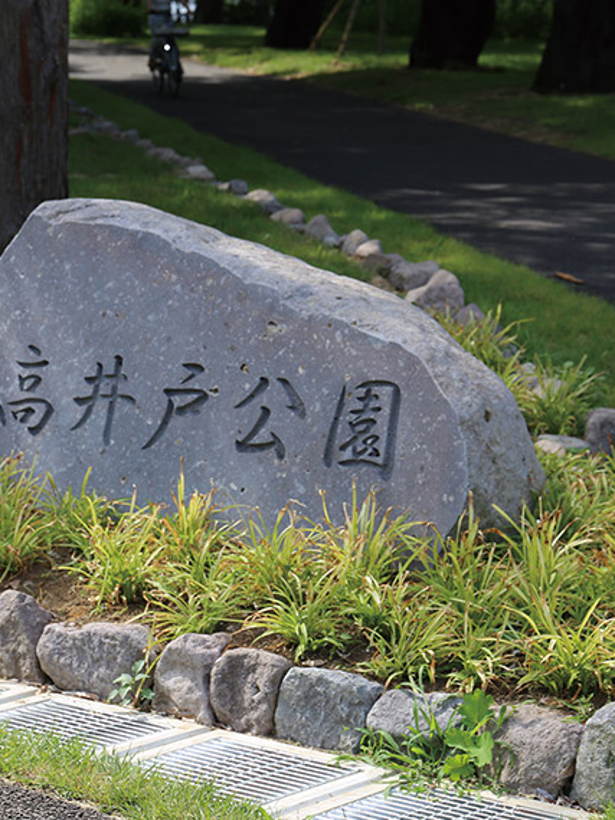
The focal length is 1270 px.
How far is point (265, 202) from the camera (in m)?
10.844
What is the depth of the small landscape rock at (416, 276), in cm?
820.3
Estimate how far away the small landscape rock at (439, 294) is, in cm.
752.3
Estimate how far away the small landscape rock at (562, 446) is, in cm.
557.4
